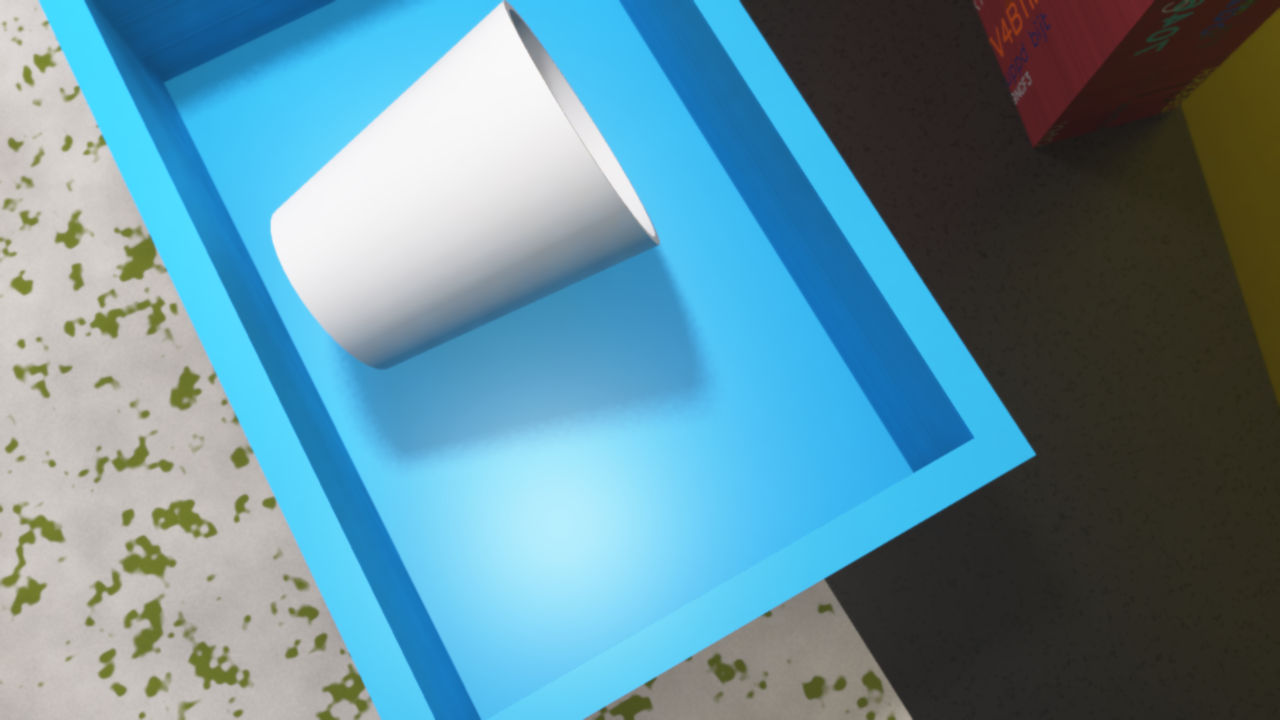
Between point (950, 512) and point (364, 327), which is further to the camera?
point (950, 512)

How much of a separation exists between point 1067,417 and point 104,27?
1.194 ft

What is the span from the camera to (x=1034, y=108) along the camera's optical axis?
41.3cm

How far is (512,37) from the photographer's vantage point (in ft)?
1.012

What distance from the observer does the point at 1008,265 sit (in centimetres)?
41.1

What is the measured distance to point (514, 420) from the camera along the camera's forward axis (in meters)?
0.392

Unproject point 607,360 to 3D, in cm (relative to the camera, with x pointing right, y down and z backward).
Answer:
(-1.2, 0.0, -39.8)

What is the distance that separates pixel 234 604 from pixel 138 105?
172 millimetres

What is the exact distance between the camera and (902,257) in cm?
33.2

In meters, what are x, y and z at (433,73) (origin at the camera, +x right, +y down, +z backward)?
(-0.062, -0.086, -0.325)

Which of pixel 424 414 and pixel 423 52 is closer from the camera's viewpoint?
pixel 424 414

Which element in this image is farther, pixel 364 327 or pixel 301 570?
pixel 301 570

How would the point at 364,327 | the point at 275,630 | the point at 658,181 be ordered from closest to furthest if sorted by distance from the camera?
the point at 364,327 < the point at 275,630 < the point at 658,181

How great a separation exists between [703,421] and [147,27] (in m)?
0.248

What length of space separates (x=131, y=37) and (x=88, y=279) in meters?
0.091

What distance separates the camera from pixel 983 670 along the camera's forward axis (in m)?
0.375

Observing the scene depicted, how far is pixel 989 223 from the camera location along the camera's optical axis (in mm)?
415

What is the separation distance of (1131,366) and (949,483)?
0.131 m

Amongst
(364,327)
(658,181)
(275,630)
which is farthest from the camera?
(658,181)

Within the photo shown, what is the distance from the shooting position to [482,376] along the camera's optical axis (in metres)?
0.396

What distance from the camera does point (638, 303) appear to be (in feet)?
1.322

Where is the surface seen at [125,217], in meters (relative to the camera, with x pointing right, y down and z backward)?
(-0.197, -0.055, -0.414)

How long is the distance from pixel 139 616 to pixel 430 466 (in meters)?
0.113
